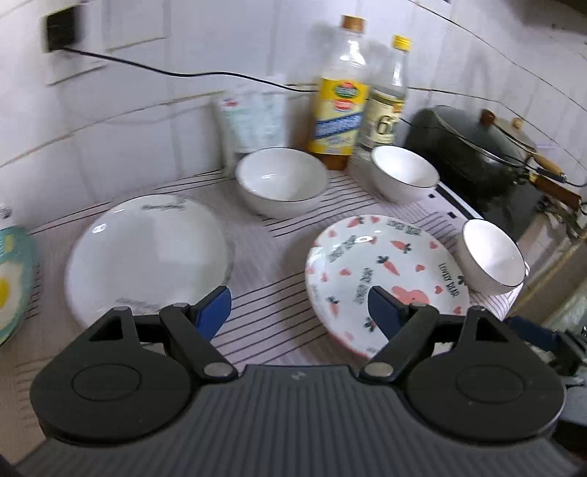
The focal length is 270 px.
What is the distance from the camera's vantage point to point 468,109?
701 mm

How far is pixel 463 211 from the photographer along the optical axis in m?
0.432

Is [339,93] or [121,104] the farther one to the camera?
[339,93]

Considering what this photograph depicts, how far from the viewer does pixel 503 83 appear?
0.709 metres

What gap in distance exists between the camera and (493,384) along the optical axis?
46 millimetres

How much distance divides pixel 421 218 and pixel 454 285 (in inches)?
5.48

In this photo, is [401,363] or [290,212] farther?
[290,212]

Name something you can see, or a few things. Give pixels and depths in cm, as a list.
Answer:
- tabletop [272, 308]: 27.4 cm
- white plate [147, 253]: 27.6 cm

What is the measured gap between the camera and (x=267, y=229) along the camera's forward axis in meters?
0.347

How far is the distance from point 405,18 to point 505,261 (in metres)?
0.446

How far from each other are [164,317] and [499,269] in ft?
1.363

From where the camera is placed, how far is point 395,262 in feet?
1.094

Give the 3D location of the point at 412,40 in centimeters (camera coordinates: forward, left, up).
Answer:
(40.7, -22.6, 36.8)

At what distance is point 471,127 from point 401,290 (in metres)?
0.398

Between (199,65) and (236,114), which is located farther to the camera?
(236,114)

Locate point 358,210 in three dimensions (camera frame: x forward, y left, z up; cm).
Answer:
(39.3, -9.0, 2.7)

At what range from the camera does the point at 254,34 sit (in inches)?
11.20

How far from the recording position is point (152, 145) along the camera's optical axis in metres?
0.327
